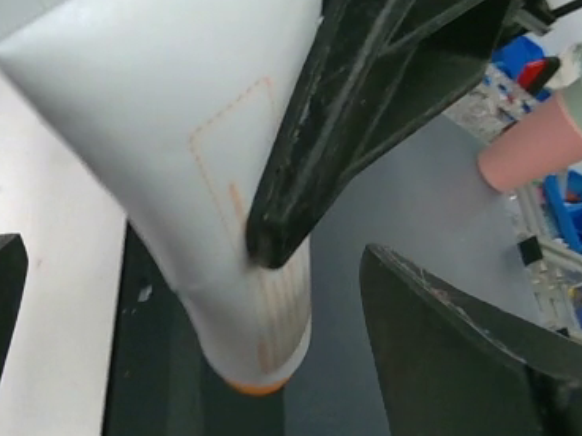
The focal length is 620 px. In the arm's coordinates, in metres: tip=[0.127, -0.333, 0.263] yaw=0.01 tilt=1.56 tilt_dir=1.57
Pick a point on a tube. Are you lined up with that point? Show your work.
Tube: pixel (152, 26)
Going straight down, the gripper lands at: (189, 253)
Offset right in the picture ≈ -0.044 m
Offset up in the picture ≈ -0.026 m, ignoring height (the point only appears above the landing spot because of the viewpoint)
Picture right, in the arm's axes = (cos(yaw), sin(yaw)) = (cos(0.01), sin(0.01)) = (1.000, 0.010)
Picture up, in the arm's axes = (-sin(yaw), cos(yaw)) = (-0.010, 1.000)
Move = offset right × picture right + offset up × picture up = -0.044 × (1.000, 0.010) + (-0.026) × (-0.010, 1.000) = (-0.044, -0.026) m
Goal = tip + move = (0.127, -0.333) + (-0.044, -0.026) = (0.083, -0.359) m
Length of the move = √((-0.044)² + (-0.026)²) = 0.051 m
Lined up (within 0.02 m)? 0.051 ≥ 0.02, so no
